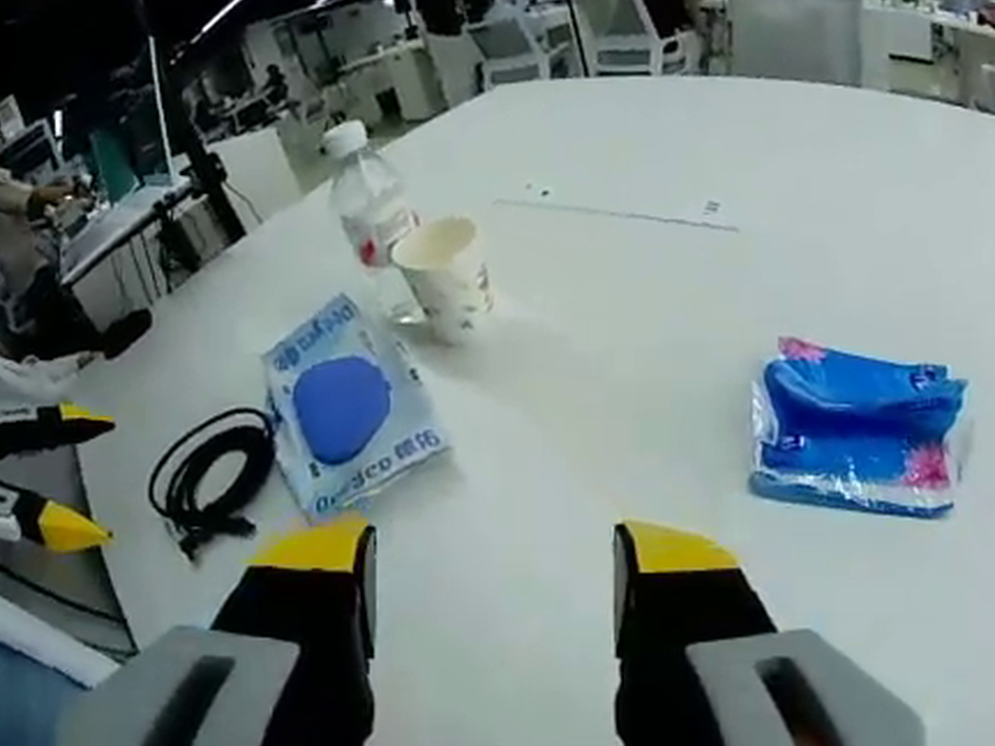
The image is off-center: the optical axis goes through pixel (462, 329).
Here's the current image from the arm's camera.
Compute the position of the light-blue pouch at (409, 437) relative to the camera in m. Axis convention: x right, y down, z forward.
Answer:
-0.045, 0.080, 0.293
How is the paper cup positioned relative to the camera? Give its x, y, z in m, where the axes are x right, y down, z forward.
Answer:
-0.034, -0.040, 0.363
